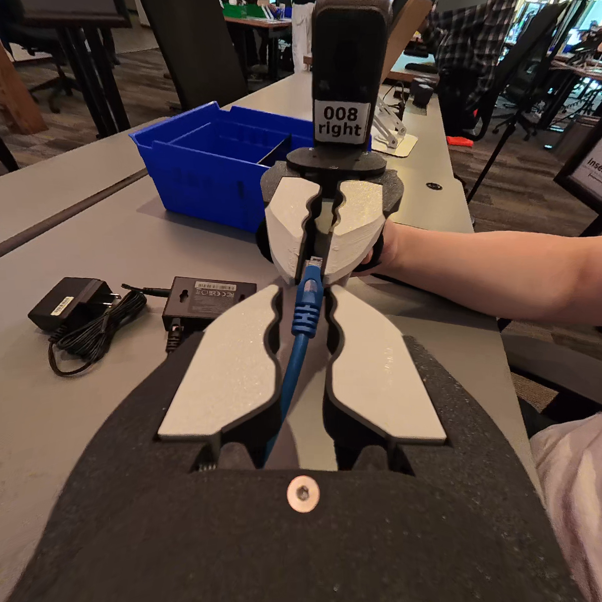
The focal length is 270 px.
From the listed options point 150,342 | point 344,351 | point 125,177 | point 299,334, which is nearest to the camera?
point 344,351

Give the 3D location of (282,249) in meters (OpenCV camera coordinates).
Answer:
(-0.008, -0.024, 0.129)

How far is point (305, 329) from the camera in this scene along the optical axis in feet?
0.36

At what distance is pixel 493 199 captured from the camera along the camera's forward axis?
2.23 m

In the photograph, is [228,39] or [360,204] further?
[228,39]

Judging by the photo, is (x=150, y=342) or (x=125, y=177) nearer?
(x=150, y=342)

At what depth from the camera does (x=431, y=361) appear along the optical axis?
83 millimetres

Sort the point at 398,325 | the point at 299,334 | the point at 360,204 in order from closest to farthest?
the point at 299,334 < the point at 360,204 < the point at 398,325

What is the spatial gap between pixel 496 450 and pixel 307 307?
7.4 cm

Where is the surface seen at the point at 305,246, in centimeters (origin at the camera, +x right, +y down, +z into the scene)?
(0.3, -2.6, 12.9)

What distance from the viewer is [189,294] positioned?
0.868 feet

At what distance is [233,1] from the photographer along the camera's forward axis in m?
3.40

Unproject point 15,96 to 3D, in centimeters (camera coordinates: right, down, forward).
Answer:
(-213.8, -154.1, 210.8)

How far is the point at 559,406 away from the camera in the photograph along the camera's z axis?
461 millimetres

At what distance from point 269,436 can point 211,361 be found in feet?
0.09

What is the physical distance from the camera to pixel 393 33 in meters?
0.60

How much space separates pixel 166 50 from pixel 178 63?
4.6 centimetres

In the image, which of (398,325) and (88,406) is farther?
(398,325)

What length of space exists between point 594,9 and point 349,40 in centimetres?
705.3

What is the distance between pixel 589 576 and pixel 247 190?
47.9 cm

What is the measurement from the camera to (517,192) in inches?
92.62

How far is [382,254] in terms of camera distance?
0.862ft

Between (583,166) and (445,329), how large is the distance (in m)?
0.59
